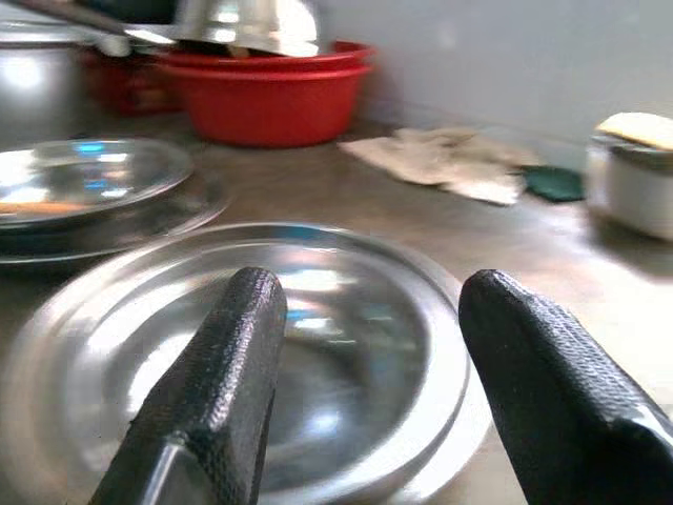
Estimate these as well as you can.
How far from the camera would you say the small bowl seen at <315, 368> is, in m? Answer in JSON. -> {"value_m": 0.199}
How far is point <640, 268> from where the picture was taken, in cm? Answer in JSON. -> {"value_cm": 31.2}
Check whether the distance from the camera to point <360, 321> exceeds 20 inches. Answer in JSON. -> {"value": false}
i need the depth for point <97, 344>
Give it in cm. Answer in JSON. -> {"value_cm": 16.9}
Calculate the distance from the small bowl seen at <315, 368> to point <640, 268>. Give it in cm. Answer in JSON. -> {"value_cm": 26.2}
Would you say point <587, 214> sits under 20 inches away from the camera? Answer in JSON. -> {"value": true}
